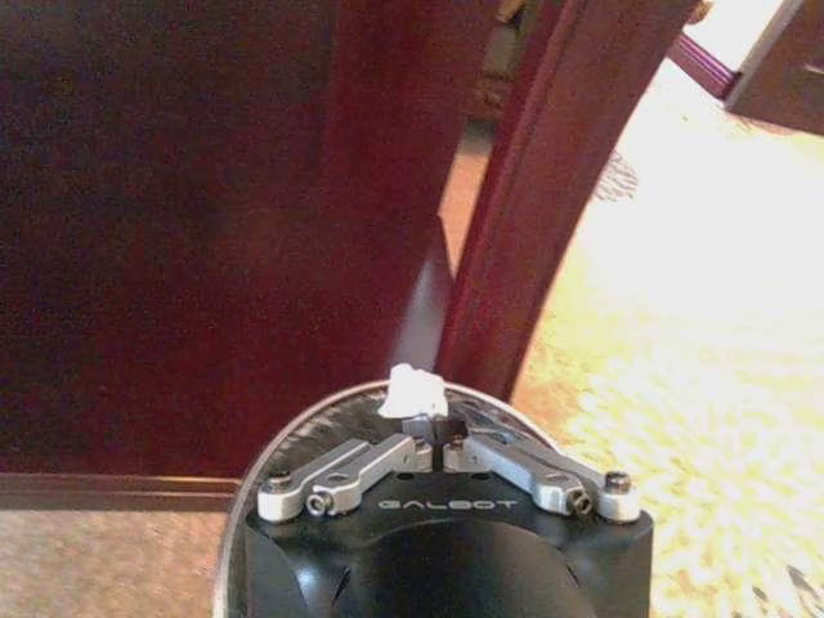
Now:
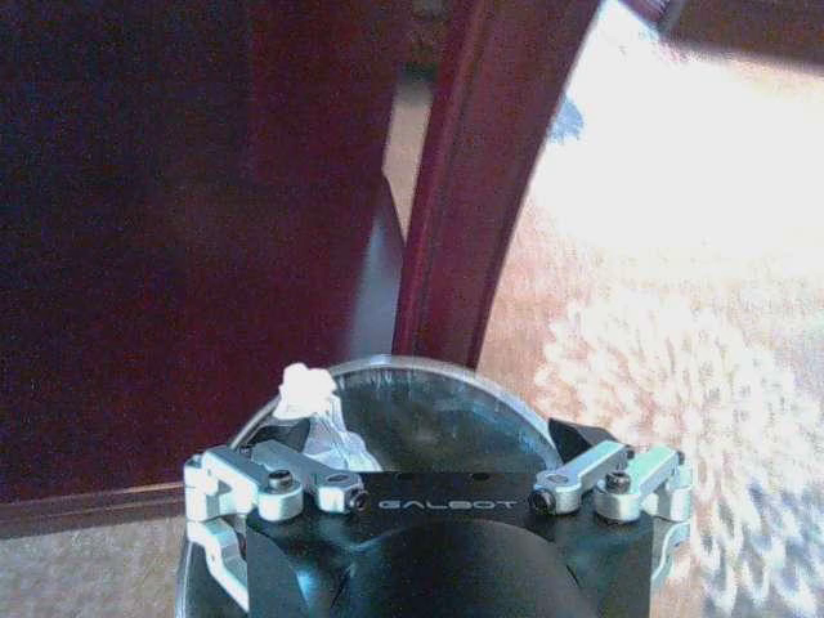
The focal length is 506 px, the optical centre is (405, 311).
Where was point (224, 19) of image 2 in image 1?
[312, 64]
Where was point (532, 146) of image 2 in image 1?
[583, 193]
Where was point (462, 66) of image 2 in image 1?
[525, 117]
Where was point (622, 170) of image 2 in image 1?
[674, 232]
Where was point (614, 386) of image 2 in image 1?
[651, 443]
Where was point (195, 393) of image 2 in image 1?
[242, 396]
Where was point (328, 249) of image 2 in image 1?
[380, 278]
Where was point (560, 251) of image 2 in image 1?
[604, 305]
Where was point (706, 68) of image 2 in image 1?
[768, 142]
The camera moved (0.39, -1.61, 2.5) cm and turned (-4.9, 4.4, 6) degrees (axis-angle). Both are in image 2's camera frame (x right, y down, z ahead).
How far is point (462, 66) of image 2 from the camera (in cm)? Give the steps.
In image 1: (525, 117)
Lens distortion: small
With the camera's turn undone = (525, 117) rotated by (4.9, -4.4, -6) degrees = (465, 59)
Disparity in y = 59 - 66 = -7 px, too small to triangulate
Estimated depth ≈ 25.7 cm
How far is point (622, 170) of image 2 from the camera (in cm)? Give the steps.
In image 1: (674, 232)
Lens distortion: small
With the camera's turn undone = (674, 232) rotated by (4.9, -4.4, -6) degrees = (619, 165)
Disparity in y = 165 - 170 = -5 px, too small to triangulate
Estimated depth ≈ 104.4 cm
